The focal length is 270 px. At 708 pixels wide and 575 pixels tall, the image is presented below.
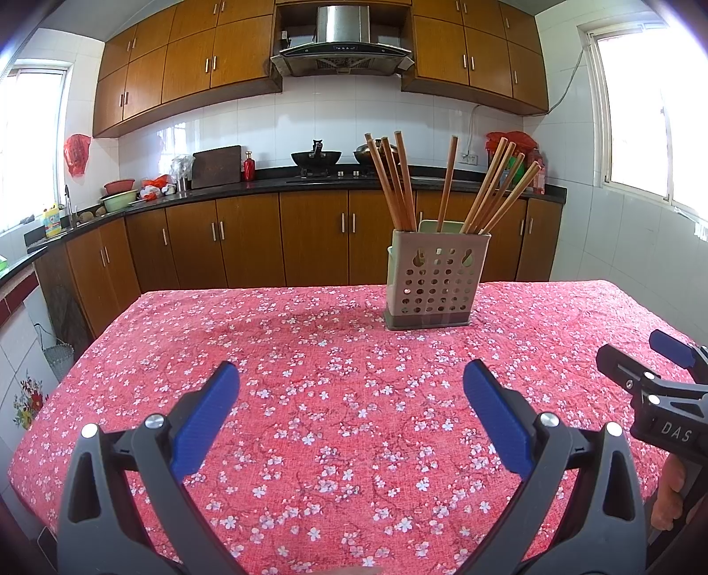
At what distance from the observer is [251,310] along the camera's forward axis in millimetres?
419

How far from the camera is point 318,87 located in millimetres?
1588

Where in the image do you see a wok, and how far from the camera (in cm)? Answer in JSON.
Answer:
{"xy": [317, 157], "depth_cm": 144.3}

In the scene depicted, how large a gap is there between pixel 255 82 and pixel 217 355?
1.764 m

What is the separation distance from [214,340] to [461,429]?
326 millimetres

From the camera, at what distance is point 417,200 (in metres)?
1.440

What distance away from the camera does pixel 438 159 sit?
1868 mm

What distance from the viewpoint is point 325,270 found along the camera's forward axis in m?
1.585

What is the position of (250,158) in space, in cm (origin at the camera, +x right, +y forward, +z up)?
(-73.5, 171.8, 95.0)

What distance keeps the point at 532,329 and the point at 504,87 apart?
1.907 metres

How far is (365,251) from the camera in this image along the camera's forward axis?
1550 mm

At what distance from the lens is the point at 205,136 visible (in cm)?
166.2

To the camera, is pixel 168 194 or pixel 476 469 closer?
pixel 476 469

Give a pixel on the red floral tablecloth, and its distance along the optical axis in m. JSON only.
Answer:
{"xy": [332, 376], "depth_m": 0.291}

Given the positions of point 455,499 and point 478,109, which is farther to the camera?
point 478,109

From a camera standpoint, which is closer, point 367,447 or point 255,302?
point 367,447

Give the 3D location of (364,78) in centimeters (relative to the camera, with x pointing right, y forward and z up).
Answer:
(9.6, 157.7, 155.7)

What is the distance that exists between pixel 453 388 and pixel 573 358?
0.211 meters

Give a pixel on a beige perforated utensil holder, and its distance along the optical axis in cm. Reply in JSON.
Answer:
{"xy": [436, 283], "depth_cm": 35.1}

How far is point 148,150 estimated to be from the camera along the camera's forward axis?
1630 millimetres
